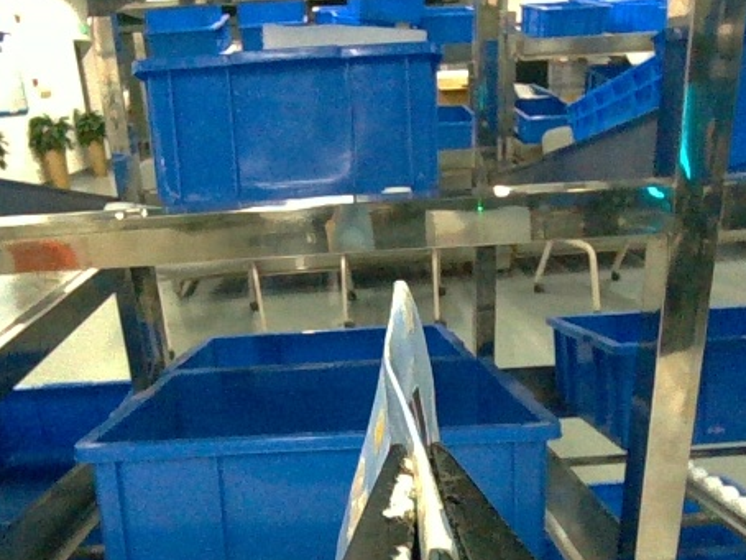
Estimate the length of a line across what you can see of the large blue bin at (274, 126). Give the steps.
Real size ≈ 32.6 cm
Edges: (152, 136), (433, 114)
Size in pixels = √((433 − 152)² + (136 − 114)²) = 282 px
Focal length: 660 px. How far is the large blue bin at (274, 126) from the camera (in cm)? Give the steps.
Depth = focal length × real size ÷ size in pixels = 660 × 32.6 ÷ 282 = 76.3 cm
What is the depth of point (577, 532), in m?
0.78
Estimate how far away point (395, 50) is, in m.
0.74
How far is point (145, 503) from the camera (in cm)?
64.8
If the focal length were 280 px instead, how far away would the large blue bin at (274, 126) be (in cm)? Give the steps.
Depth = focal length × real size ÷ size in pixels = 280 × 32.6 ÷ 282 = 32.4 cm
